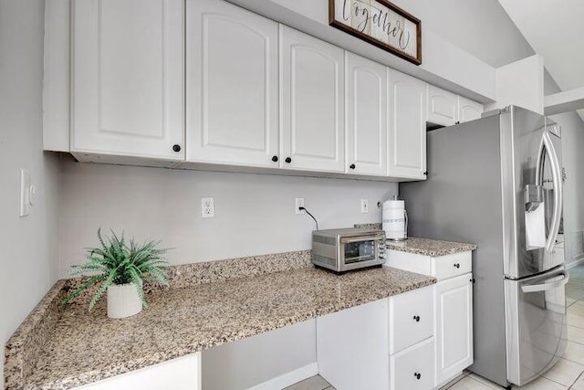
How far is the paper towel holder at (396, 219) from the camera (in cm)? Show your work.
Edges: (395, 197), (395, 240)
Physical span: about 31.7 cm
Span in the image = 240 - 197 = 43 px
Focal length: about 270 px
Depth = focal length * physical span / span in the image = 270 * 31.7 / 43 = 199.0 cm
